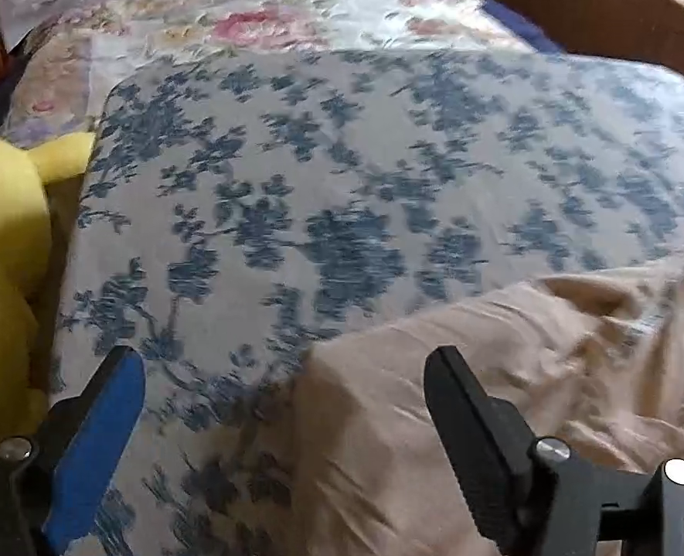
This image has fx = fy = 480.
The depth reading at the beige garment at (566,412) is 169 mm.
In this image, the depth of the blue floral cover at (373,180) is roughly 264 mm.
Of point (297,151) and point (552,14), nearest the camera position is point (297,151).
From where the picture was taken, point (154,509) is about 144 mm away.
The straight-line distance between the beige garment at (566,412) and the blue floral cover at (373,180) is 160 mm.
